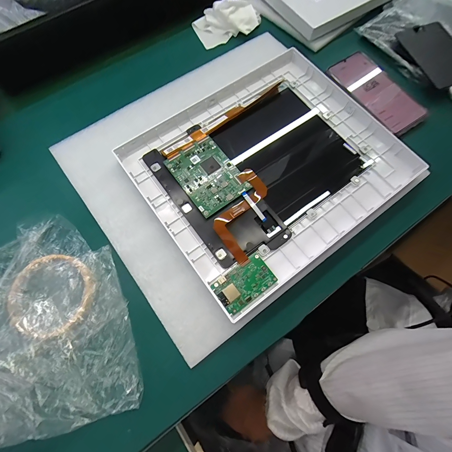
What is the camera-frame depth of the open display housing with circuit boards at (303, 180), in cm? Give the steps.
Edges: (177, 248), (367, 110)
True size across the view ≈ 29.7 cm
Size in the image = √((367 - 177)² + (248 - 110)²) = 235 px
Focal length ≈ 260 px
Depth = focal length × true size / size in the image = 260 × 29.7 / 235 = 32.9 cm
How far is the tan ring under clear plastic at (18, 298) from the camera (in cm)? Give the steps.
Edges: (7, 297), (94, 297)
True size across the view ≈ 9.3 cm
Size in the image = 94 - 7 = 87 px
Depth = focal length × true size / size in the image = 260 × 9.3 / 87 = 27.8 cm
